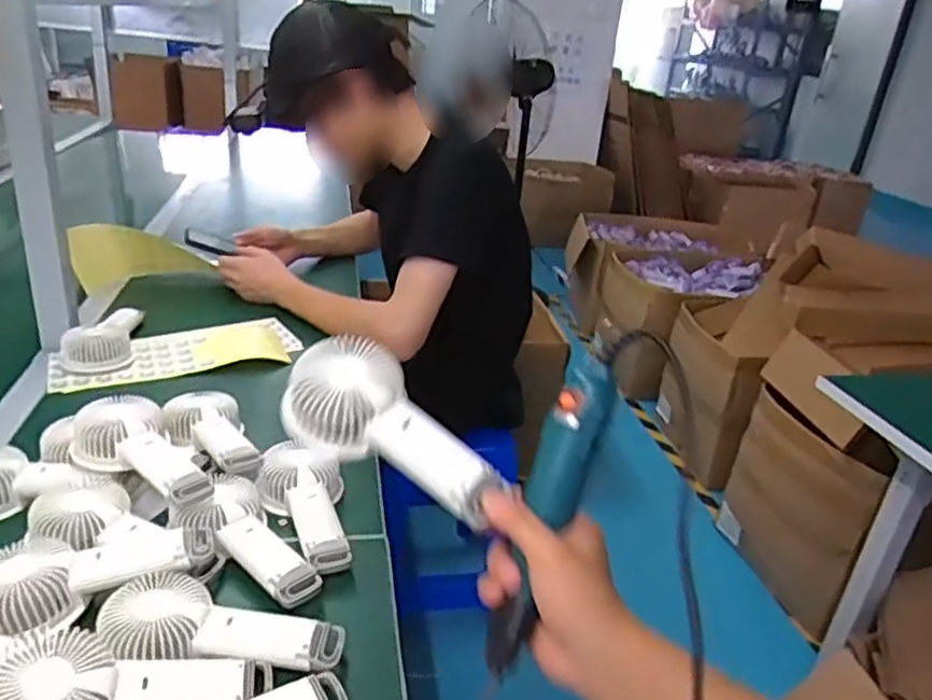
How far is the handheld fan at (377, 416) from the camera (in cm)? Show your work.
Opposite edges: (290, 376), (509, 486)
Physical size: about 17.3 cm
Apparent size = sqrt((509 - 290)^2 + (486 - 376)^2) = 245 px
Focal length: about 700 px
Depth = focal length * physical size / apparent size = 700 * 17.3 / 245 = 49.4 cm
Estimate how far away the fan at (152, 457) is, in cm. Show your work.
Opposite edges: (73, 428), (213, 488)
Physical size: about 14.5 cm
Apparent size = sqrt((213 - 73)^2 + (488 - 428)^2) = 152 px
Depth = focal length * physical size / apparent size = 700 * 14.5 / 152 = 66.8 cm
